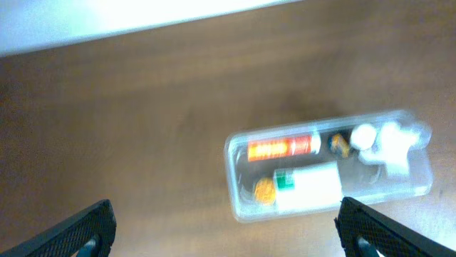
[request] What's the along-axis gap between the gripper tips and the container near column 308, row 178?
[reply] Around 28.4 cm.
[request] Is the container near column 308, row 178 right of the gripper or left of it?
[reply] Right.
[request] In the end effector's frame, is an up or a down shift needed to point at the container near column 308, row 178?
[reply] Down.
